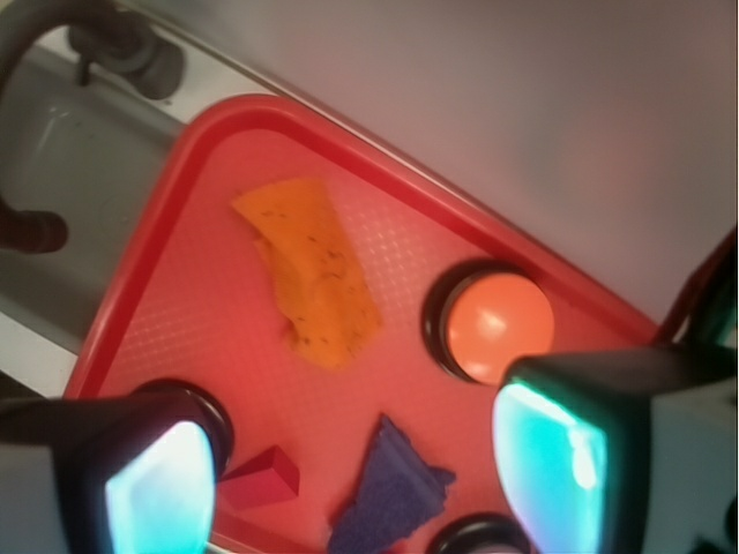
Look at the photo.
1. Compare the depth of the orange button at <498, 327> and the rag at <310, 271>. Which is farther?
The orange button
